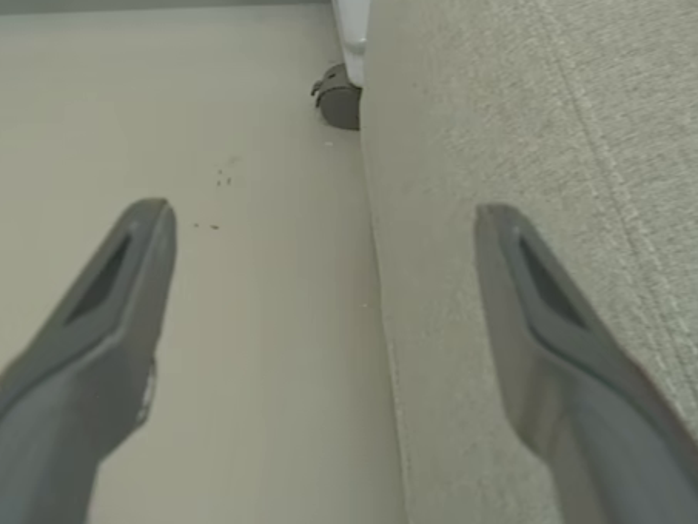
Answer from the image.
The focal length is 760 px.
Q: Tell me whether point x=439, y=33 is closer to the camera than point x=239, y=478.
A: Yes
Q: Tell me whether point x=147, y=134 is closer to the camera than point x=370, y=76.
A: No
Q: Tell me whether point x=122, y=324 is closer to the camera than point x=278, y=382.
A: Yes
